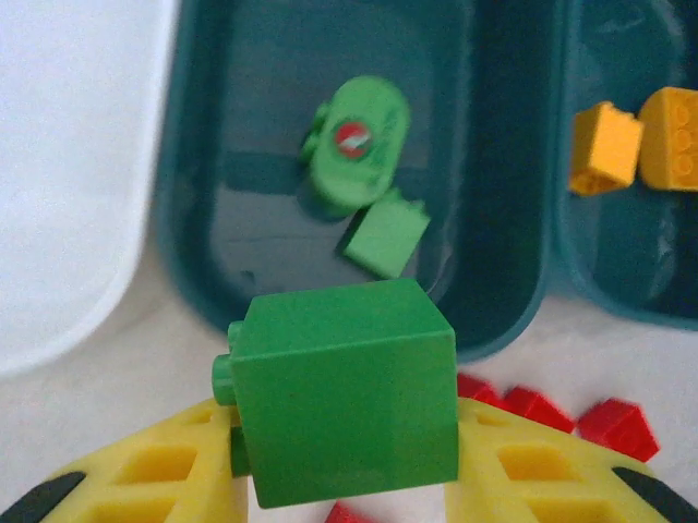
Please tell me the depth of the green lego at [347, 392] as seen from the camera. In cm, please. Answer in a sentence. The depth is 7.1 cm.
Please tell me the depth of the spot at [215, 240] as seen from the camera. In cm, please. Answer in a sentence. The depth is 21.1 cm.
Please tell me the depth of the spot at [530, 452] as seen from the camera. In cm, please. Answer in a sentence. The depth is 6.8 cm.
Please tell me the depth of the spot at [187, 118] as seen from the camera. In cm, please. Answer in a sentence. The depth is 16.5 cm.
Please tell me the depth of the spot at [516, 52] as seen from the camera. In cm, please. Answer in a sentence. The depth is 22.2 cm.
